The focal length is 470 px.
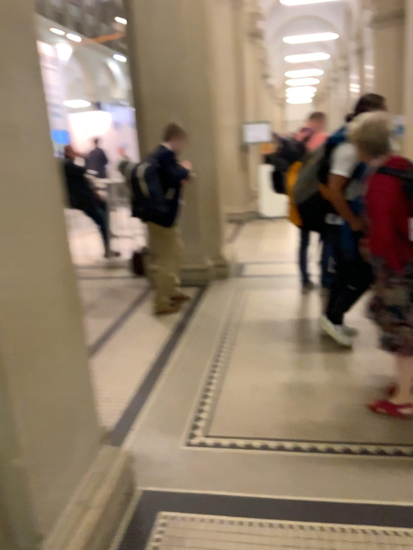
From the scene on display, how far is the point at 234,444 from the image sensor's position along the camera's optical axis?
2375mm

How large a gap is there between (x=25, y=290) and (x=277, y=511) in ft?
4.48

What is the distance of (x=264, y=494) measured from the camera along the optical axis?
2033mm

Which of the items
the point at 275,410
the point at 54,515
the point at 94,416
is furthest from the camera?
the point at 275,410

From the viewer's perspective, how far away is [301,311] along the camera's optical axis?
414cm

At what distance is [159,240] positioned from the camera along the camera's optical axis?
417 cm

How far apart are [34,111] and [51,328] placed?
729mm

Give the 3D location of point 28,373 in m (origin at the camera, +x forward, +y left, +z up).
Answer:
(1.46, 0.56, -0.32)

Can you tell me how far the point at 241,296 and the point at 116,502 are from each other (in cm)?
291

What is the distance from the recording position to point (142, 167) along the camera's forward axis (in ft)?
12.7

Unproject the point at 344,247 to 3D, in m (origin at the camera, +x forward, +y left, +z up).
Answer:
(3.34, -0.98, 0.19)

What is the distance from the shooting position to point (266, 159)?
4.26m

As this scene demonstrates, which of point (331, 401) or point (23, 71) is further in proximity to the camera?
point (331, 401)

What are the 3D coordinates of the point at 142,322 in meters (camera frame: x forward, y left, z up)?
(4.18, 0.59, -0.44)

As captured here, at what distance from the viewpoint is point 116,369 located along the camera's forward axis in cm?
329

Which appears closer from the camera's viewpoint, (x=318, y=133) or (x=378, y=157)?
(x=378, y=157)

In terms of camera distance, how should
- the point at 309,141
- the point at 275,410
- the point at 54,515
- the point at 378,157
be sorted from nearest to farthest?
the point at 54,515 < the point at 378,157 < the point at 275,410 < the point at 309,141

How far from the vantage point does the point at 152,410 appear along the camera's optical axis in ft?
8.98

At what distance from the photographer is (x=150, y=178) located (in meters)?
3.85

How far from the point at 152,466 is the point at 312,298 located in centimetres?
261

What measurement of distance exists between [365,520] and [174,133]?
3219mm

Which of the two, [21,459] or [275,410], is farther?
[275,410]

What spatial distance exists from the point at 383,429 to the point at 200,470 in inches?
38.5
